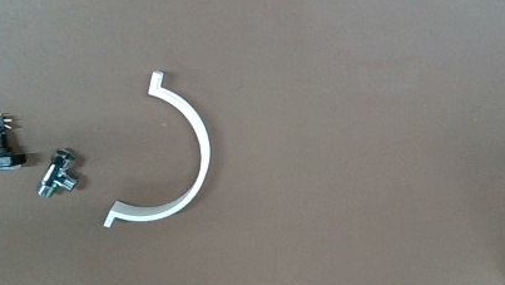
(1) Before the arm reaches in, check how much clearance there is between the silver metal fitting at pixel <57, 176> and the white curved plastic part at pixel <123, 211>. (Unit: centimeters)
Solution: 4.8 cm.
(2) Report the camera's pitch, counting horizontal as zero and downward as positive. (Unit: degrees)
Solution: 77°.
